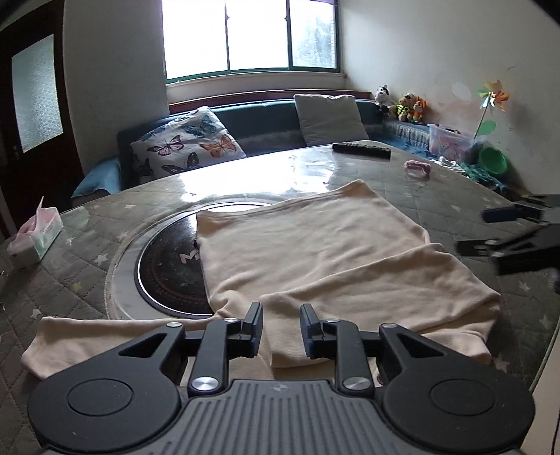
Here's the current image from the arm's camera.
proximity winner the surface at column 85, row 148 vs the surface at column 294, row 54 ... surface at column 85, row 148
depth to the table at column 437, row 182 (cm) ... 49
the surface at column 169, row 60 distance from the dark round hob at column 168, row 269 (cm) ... 260
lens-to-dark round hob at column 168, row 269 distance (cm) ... 29
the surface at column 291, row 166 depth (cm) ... 56
